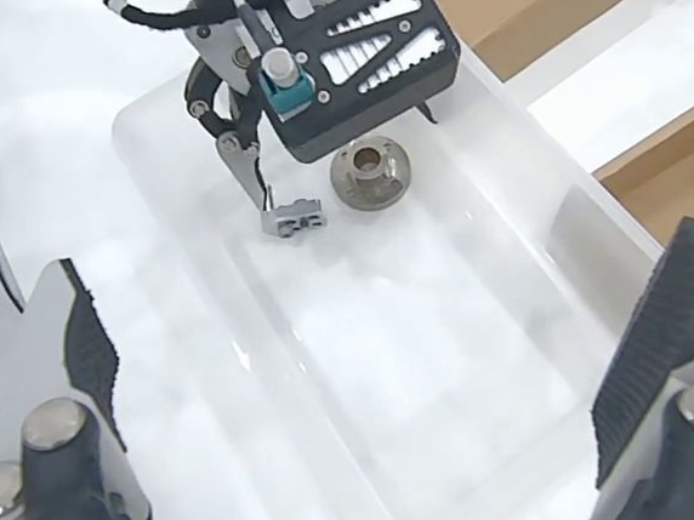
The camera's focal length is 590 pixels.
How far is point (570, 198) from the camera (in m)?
0.32
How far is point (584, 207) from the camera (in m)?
0.31
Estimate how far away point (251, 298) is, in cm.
37.9
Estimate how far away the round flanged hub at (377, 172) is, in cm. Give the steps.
True size ≈ 5.5 cm
Edges: (332, 187), (409, 162)
Apparent size = √((409 − 332)² + (187 − 162)²) = 81 px
Distance = focal length × true size ÷ apparent size = 590 × 5.5 ÷ 81 = 40.1 cm
